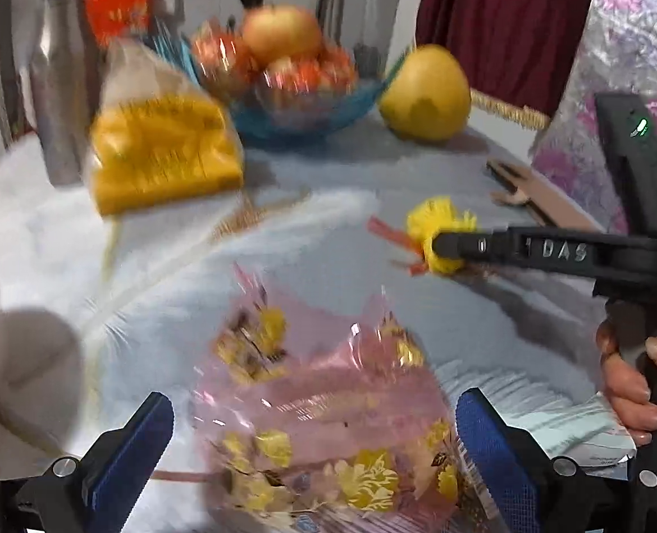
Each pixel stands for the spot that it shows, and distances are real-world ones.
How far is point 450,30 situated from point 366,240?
2.939ft

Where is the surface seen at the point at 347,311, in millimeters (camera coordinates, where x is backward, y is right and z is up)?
(-190, 10, -25)

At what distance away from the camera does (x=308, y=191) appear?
0.284m

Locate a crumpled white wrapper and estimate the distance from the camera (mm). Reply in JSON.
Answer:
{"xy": [591, 436], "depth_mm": 106}

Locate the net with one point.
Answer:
[433, 214]

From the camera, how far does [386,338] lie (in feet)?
0.567

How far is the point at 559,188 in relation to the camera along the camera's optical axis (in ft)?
1.826

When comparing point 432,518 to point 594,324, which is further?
point 594,324

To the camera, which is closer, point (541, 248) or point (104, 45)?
point (541, 248)

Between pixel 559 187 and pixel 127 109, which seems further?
pixel 559 187

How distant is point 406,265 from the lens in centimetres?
22.9

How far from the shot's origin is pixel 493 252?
0.175m

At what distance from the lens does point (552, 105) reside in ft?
1.708

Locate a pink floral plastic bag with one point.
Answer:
(327, 431)

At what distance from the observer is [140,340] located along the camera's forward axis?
15.4cm

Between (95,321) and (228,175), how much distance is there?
149 mm

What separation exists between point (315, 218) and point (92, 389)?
18.6cm

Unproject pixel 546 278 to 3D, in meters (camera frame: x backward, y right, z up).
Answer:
(-0.248, 0.182, -0.006)

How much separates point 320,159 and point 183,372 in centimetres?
25.4

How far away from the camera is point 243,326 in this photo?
0.171m
